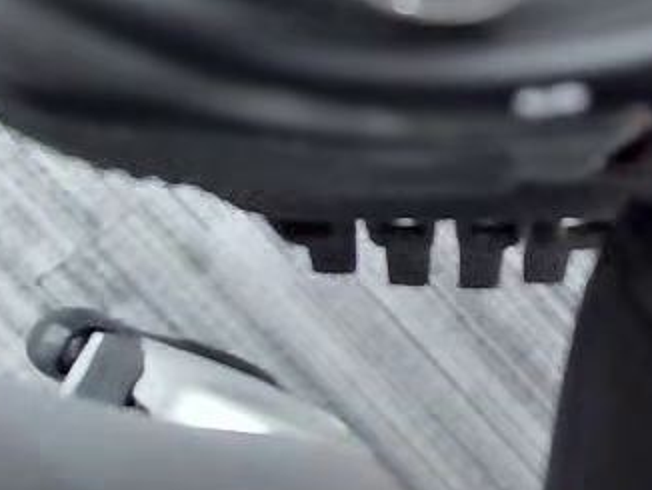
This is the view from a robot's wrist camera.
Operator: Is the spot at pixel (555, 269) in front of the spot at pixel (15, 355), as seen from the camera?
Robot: yes
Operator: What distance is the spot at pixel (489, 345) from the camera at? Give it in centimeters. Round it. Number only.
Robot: 49
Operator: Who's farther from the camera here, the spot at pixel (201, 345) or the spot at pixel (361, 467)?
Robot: spot at pixel (201, 345)
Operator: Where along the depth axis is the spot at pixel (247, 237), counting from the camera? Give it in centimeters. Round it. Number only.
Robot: 51
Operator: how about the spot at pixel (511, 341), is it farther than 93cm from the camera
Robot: no
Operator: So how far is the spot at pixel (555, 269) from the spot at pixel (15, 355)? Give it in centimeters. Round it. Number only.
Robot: 47
